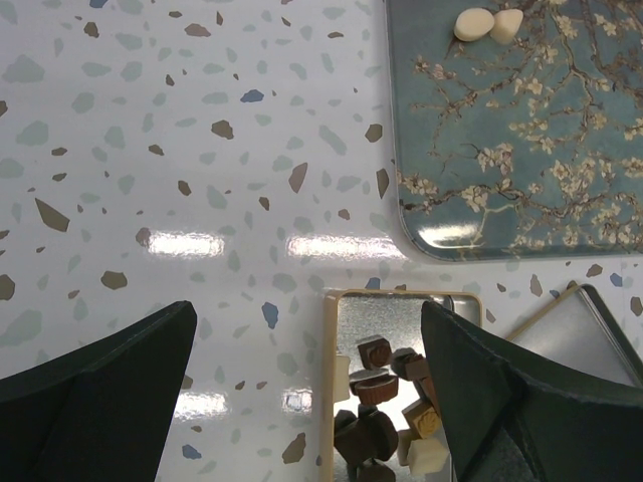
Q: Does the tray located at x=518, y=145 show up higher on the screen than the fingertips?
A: Yes.
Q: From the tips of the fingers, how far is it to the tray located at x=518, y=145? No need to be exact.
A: Estimated at 31 cm.
